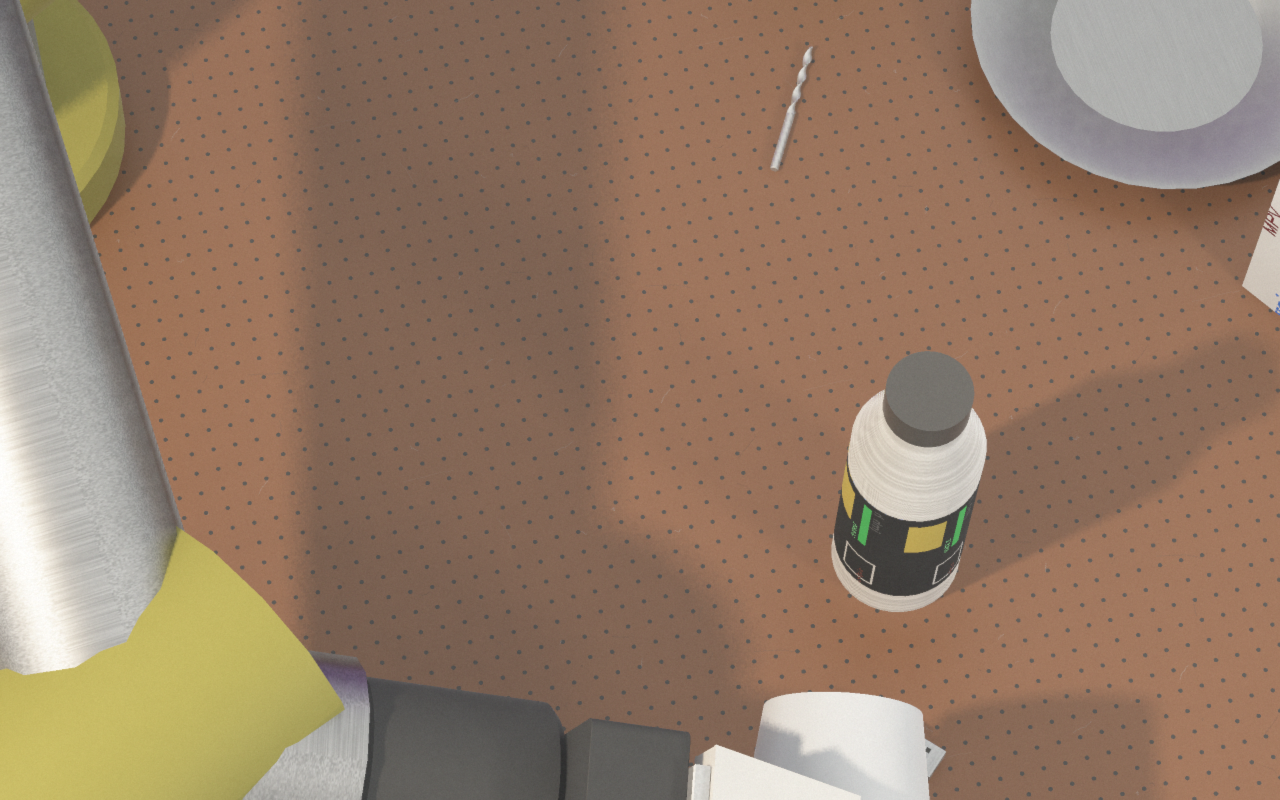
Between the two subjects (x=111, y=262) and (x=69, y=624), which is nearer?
(x=69, y=624)

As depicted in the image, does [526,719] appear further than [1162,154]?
No

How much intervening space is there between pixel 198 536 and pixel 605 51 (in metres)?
0.255

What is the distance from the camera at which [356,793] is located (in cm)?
127.3

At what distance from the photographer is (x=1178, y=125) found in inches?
61.98

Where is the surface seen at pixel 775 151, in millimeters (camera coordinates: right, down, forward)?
(52, -95, 1566)

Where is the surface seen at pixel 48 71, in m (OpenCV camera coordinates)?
(-0.223, -0.124, 1.535)

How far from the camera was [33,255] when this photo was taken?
4.110ft

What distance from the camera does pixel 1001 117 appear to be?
1.578 meters

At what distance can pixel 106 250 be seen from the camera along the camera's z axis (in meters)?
1.542

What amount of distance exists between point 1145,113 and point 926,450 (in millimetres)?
251

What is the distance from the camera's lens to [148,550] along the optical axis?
1.262 meters

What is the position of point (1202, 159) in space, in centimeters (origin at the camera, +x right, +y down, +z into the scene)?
(21.5, -9.2, 155.8)

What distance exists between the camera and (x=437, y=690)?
4.301ft

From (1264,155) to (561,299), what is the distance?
274 millimetres

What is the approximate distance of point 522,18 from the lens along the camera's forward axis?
159.1cm

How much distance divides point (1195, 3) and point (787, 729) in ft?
1.319

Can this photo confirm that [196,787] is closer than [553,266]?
Yes

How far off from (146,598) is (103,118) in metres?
0.319

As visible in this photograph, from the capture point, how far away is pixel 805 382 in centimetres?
152.6

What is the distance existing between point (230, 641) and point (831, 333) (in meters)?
0.357
